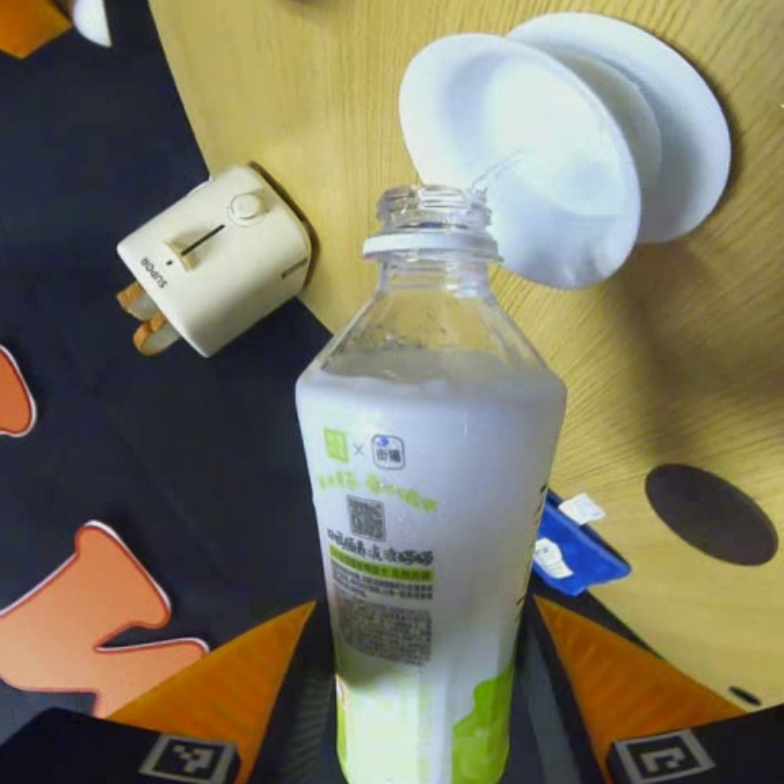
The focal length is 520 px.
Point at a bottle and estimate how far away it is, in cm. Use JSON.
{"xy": [430, 394], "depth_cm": 8.7}
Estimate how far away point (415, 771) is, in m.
0.109
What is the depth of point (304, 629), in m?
0.118
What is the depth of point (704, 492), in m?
0.245
